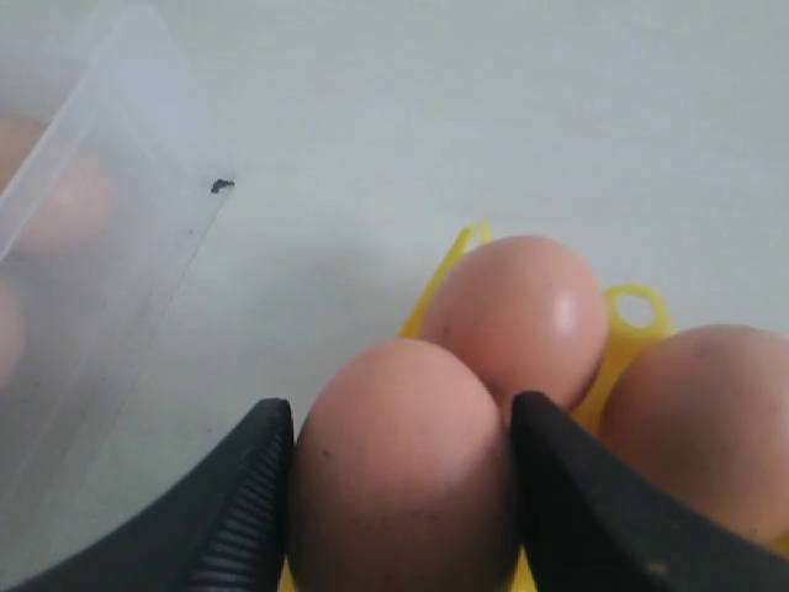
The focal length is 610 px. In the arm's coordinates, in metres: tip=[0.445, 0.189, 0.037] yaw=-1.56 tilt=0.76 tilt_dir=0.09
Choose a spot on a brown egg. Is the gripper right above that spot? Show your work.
Brown egg: pixel (402, 475)
Where the gripper would land: (400, 441)
Error right in the picture ≈ 0.001 m
Error up in the picture ≈ -0.008 m
Picture right, in the arm's axes = (cos(yaw), sin(yaw)) = (cos(-1.56), sin(-1.56)) = (0.011, -1.000)
Picture up, in the arm's axes = (-sin(yaw), cos(yaw)) = (1.000, 0.011)
Move = error right × picture right + error up × picture up = 0.001 × (0.011, -1.000) + (-0.008) × (1.000, 0.011) = (-0.008, -0.001) m
Goal = tip + move = (0.445, 0.189) + (-0.008, -0.001) = (0.437, 0.188) m
Length of the move = √((-0.008)² + (-0.001)²) = 0.008 m
Lined up (within 0.02 m)? 0.008 < 0.02, so yes
